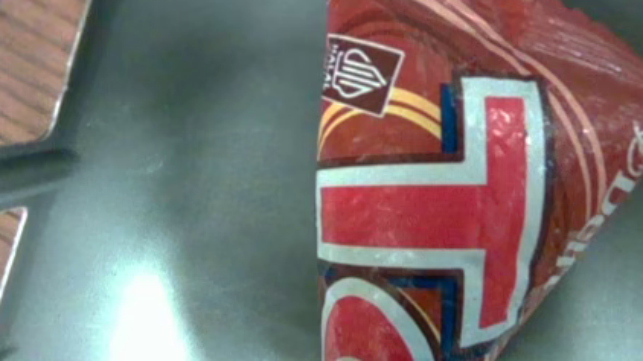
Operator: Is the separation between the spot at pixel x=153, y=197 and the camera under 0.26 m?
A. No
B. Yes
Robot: B
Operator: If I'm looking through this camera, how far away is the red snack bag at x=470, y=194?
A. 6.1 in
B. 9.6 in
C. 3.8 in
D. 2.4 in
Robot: D
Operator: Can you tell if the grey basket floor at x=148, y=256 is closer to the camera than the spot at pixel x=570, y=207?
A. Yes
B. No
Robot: B
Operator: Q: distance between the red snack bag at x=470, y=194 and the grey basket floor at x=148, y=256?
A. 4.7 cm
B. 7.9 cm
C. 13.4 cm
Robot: B
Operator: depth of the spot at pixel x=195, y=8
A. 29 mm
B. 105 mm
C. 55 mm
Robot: B
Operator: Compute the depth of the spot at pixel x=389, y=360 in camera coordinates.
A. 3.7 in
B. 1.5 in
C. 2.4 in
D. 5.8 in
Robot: C
